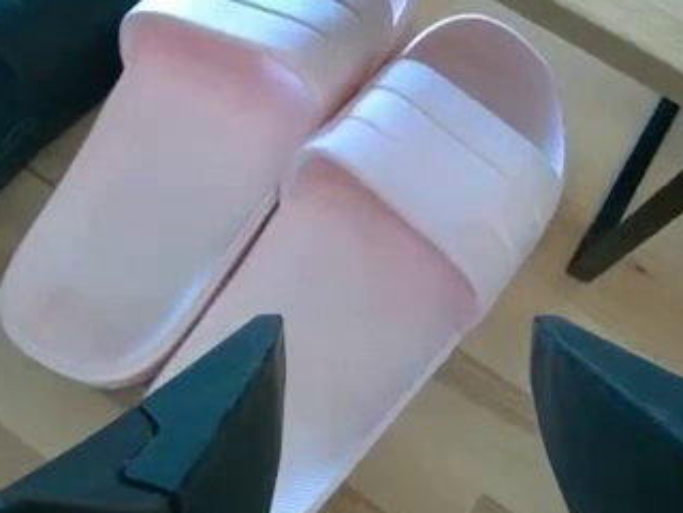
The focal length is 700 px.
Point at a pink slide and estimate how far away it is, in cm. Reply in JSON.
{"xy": [269, 24], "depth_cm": 28.1}
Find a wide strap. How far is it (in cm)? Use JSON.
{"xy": [421, 144], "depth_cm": 26.5}
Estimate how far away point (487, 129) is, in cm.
28.0
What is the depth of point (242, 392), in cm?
7.6
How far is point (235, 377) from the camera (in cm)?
8.0
